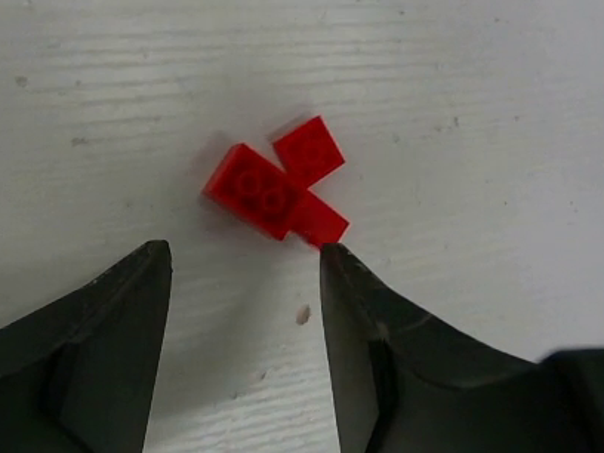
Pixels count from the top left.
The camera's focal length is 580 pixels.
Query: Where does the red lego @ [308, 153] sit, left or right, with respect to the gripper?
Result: Right.
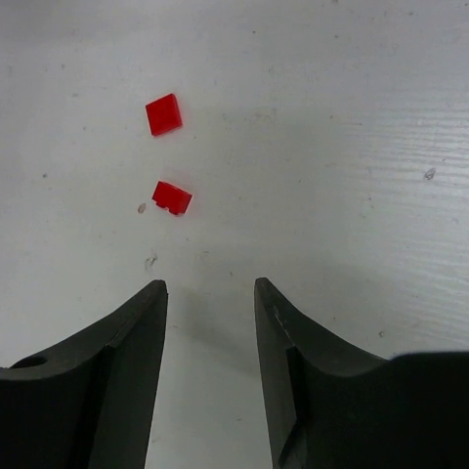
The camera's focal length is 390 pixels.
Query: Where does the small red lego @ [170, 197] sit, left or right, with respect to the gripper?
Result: Left.
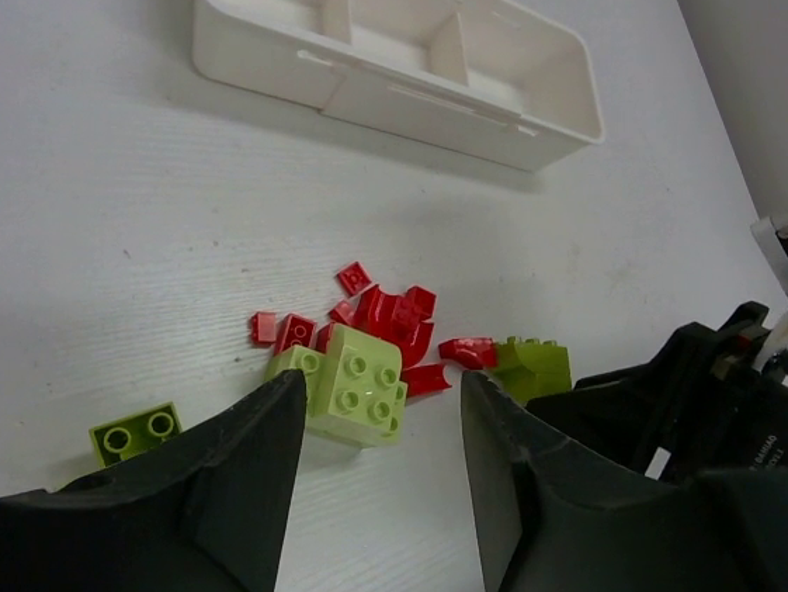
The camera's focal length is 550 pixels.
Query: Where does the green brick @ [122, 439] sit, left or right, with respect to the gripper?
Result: Left.
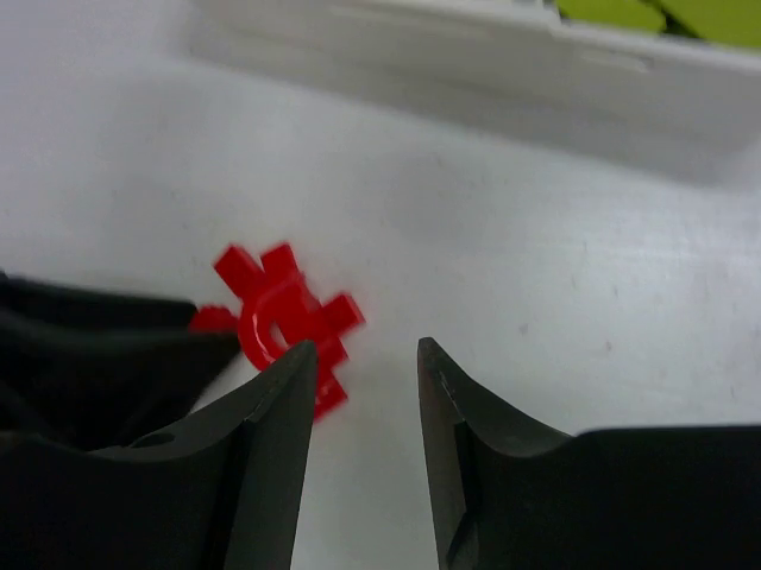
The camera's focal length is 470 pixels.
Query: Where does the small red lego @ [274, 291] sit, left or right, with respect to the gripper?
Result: Left.
